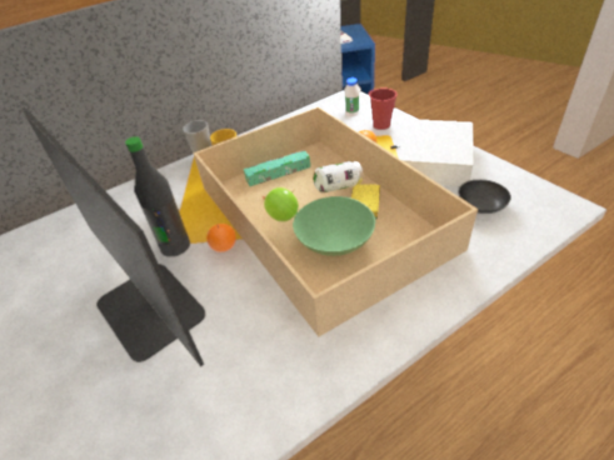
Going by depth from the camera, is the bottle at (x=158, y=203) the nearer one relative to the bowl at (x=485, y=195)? Yes.
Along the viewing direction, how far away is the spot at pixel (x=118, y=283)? It's roughly 99.7cm from the lens.
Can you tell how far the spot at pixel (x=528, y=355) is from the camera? It's 169.4cm away.
